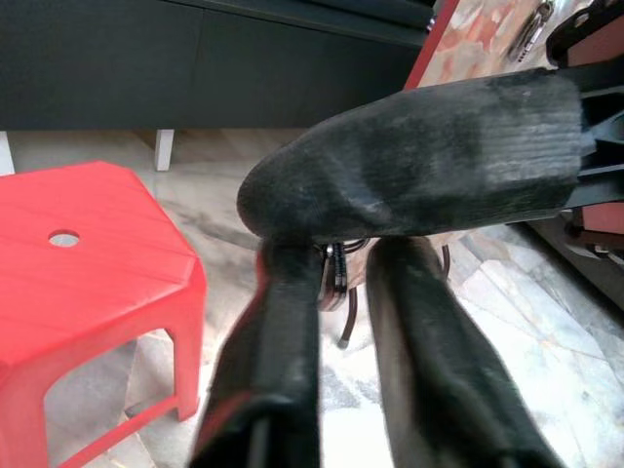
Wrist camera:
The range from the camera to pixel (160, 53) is 0.913 m.
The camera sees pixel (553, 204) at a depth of 0.070 m.
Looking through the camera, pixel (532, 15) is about 0.580 m away.
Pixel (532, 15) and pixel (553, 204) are 0.665 m apart.
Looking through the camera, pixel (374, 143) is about 0.069 m away.
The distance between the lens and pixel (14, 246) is 0.465 m.
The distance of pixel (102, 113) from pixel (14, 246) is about 0.586 m.
